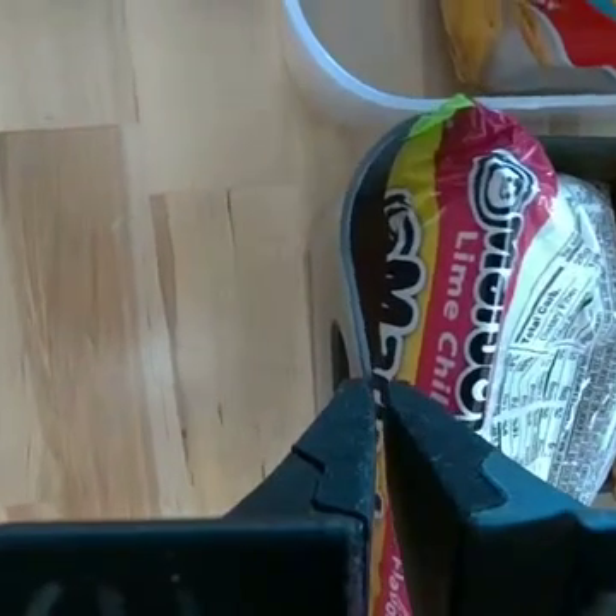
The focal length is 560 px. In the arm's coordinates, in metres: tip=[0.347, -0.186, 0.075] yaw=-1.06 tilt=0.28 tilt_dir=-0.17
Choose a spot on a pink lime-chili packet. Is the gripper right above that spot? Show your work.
Pink lime-chili packet: at (526, 343)
Where the gripper would land: (320, 331)
Offset right in the picture ~ 0.027 m
Offset up in the picture ~ 0.011 m, after correcting for the viewing angle (in raw pixels, the point is below the landing spot)
Picture right, in the arm's axes = (cos(yaw), sin(yaw)) = (cos(-1.06), sin(-1.06)) = (0.489, -0.872)
Picture up, in the arm's axes = (-sin(yaw), cos(yaw)) = (0.872, 0.489)
Move = offset right * picture right + offset up * picture up = 0.027 * (0.489, -0.872) + 0.011 * (0.872, 0.489) = (0.023, -0.018) m
Target = tip + move = (0.347, -0.186) + (0.023, -0.018) = (0.370, -0.204) m
Length of the move = sqrt(0.023**2 + (-0.018)**2) = 0.029 m
Lined up (within 0.02 m)? 0.029 >= 0.02, so no
